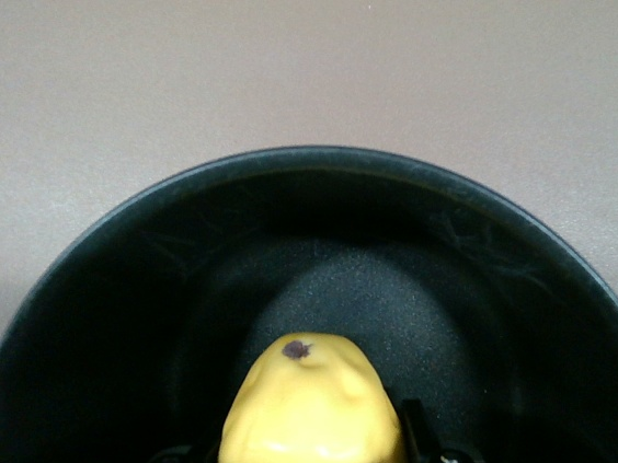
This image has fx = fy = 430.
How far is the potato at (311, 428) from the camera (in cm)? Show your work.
Actual span ≈ 5.7 cm
Opposite edges: (222, 428), (402, 428)
Span in pixels = 402 - 222 = 180 px
Distance from the camera = focal length · actual span / span in pixels = 430 · 5.7 / 180 = 13.6 cm
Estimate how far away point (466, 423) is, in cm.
17.4
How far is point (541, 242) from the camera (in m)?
0.091
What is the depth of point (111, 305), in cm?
12.6
